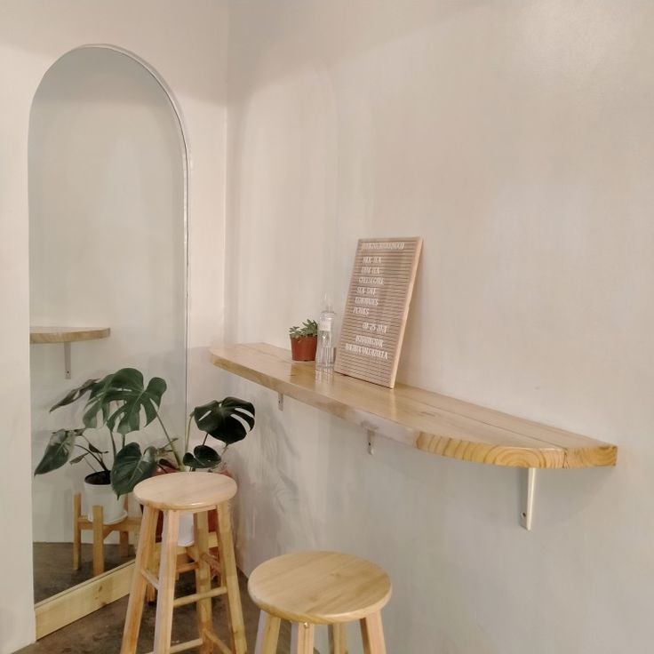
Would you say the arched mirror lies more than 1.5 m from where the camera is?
yes
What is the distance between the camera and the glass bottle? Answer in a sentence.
The distance between the lens and the glass bottle is 2.65 m.
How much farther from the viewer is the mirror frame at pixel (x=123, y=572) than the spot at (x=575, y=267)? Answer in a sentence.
Measured from the camera, the mirror frame at pixel (x=123, y=572) sits behind the spot at (x=575, y=267) by 1.08 m.
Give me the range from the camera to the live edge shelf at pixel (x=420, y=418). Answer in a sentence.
Along the camera's viewing axis, the live edge shelf at pixel (x=420, y=418) is 2.19 m out.
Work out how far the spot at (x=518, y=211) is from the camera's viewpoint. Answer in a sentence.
Measured from the camera, the spot at (x=518, y=211) is 2.25 m away.
